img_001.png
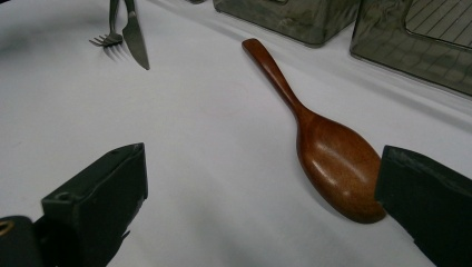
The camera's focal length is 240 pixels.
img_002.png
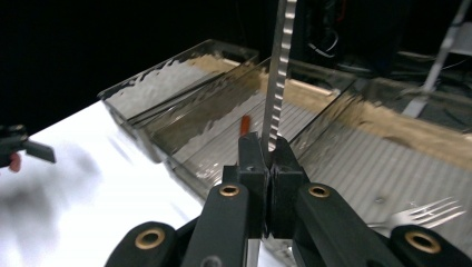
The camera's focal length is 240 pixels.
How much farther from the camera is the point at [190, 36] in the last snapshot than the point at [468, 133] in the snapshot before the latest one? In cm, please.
111.8 cm
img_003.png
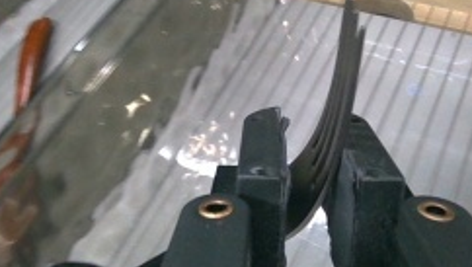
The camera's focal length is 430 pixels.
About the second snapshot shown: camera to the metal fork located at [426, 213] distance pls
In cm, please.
26.2 cm
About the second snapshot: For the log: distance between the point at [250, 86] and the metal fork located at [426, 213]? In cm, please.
29.3 cm
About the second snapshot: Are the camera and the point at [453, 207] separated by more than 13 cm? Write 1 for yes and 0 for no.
1
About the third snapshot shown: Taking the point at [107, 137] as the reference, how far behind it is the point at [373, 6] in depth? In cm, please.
5.8 cm
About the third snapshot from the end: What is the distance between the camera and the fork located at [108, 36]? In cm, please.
27.9 cm
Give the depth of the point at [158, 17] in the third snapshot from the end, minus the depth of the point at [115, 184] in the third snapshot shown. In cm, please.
9.6 cm
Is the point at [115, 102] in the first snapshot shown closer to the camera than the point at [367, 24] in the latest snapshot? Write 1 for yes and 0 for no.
1
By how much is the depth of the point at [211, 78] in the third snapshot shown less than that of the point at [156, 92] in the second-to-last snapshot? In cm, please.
26.4 cm
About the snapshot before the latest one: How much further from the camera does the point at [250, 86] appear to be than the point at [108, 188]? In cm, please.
5.9 cm
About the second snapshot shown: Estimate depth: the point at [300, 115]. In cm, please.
41.3 cm
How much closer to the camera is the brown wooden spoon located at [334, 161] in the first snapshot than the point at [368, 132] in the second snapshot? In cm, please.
23.1 cm
